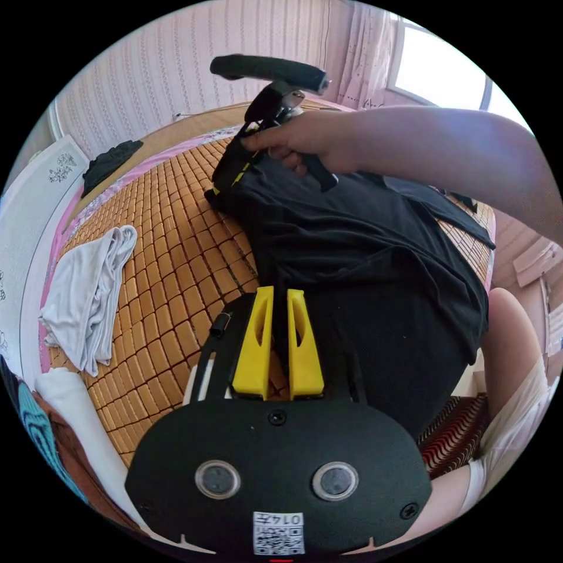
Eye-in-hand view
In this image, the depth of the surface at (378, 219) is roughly 22.0 cm.
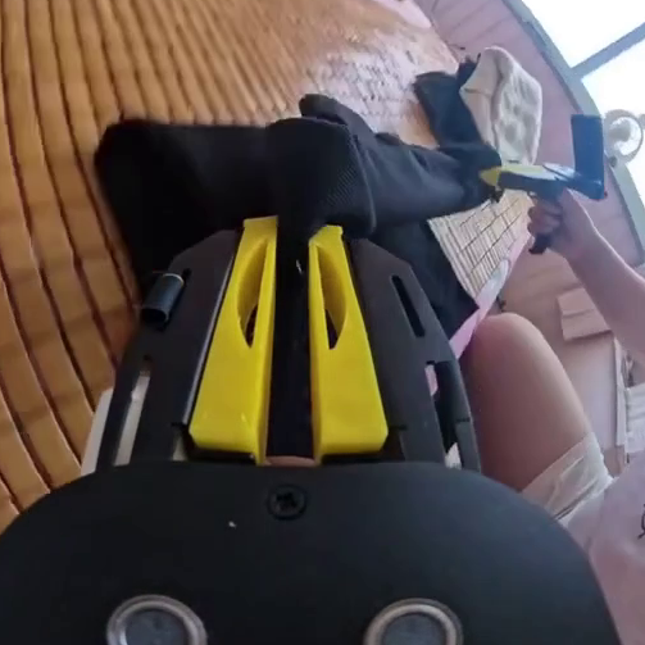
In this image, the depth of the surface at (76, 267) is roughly 18.2 cm.
